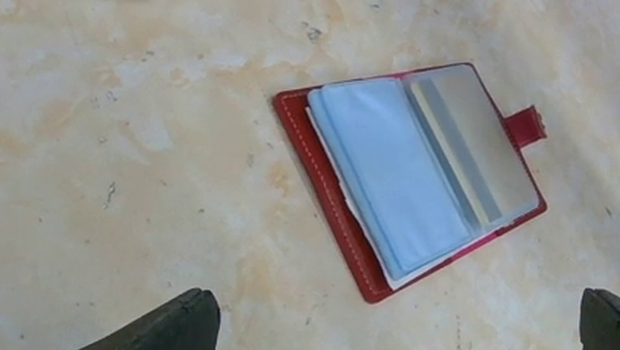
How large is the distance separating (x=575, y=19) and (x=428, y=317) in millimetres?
336

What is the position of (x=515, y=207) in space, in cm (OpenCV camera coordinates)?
(11.6, 1.8, 34.6)

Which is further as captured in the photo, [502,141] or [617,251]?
[617,251]

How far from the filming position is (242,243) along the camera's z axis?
255mm

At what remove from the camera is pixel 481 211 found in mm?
327

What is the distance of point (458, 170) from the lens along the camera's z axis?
1.084 feet

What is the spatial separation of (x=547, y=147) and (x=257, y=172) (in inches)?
8.93

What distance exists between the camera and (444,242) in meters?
0.30

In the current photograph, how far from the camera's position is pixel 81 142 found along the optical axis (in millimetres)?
238

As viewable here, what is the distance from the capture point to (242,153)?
27.4 centimetres

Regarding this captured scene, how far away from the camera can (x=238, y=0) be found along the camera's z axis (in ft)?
1.01

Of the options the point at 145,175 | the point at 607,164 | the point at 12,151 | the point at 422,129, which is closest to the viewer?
the point at 12,151

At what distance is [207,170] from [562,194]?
0.25 metres

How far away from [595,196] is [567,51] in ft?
0.42

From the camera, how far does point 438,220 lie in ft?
1.01

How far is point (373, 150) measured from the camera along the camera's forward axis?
30.2 cm

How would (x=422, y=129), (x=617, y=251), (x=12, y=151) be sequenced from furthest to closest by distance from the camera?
(x=617, y=251) → (x=422, y=129) → (x=12, y=151)

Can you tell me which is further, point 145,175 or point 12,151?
point 145,175

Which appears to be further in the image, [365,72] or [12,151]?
[365,72]

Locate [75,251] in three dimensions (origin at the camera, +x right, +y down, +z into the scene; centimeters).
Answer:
(-7.7, 2.6, 22.1)

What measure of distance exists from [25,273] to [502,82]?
1.008ft

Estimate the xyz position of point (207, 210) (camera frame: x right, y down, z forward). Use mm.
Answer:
(-39, 14, 254)

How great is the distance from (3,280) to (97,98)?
76 mm
